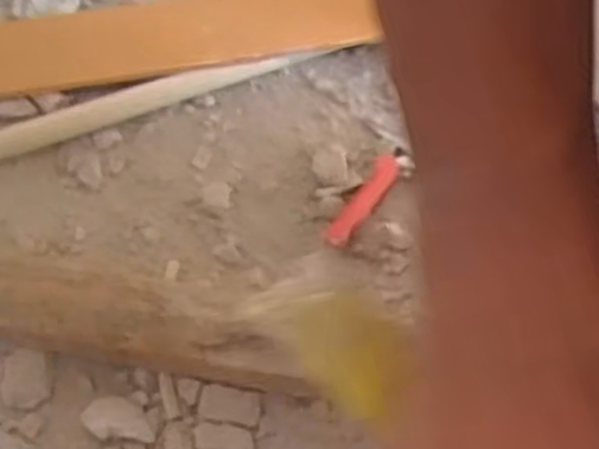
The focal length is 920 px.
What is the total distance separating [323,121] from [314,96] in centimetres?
2.7

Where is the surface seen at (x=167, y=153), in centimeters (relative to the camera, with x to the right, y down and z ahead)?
(-10.0, -5.5, 71.5)

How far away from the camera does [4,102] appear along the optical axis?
72.1 cm

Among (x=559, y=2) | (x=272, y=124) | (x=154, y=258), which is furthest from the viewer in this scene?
(x=272, y=124)

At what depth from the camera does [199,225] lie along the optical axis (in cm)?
67.2

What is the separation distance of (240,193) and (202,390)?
164 millimetres

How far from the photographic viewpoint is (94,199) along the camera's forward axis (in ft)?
2.247

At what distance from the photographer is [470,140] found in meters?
0.238

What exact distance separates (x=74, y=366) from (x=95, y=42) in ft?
0.895

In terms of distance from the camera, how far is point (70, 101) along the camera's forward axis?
71.7cm

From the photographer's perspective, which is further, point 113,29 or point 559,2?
point 113,29

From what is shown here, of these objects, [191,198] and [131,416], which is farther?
[191,198]

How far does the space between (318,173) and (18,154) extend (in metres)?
0.224

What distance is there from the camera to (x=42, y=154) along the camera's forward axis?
70.5cm

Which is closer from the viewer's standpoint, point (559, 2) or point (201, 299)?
point (559, 2)

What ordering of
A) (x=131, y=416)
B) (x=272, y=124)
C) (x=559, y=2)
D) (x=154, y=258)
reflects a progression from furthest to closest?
1. (x=272, y=124)
2. (x=154, y=258)
3. (x=131, y=416)
4. (x=559, y=2)

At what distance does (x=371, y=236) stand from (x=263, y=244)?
0.077m

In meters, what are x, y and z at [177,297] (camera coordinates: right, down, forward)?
(-0.075, 0.045, 0.581)

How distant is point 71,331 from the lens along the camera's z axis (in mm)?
580

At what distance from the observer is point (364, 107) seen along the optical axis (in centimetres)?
74.1

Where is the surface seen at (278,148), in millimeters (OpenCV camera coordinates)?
(-16, -59, 714)

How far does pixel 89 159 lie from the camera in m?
0.704

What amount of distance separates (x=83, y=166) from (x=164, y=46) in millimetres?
123
